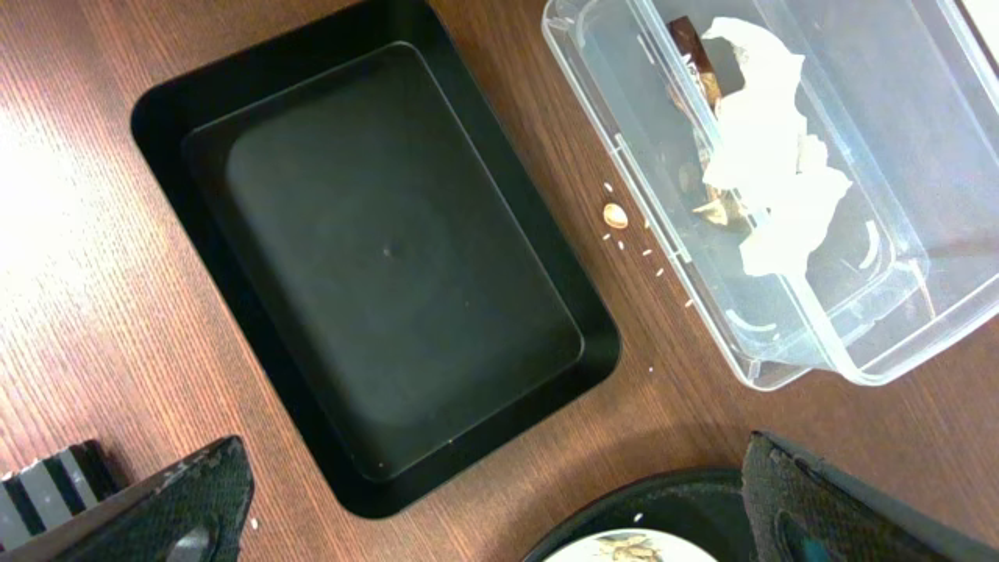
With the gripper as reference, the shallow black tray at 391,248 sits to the left.
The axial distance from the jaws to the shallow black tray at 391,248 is 9.3 in.
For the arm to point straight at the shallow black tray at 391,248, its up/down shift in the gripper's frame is 2.1 in down.
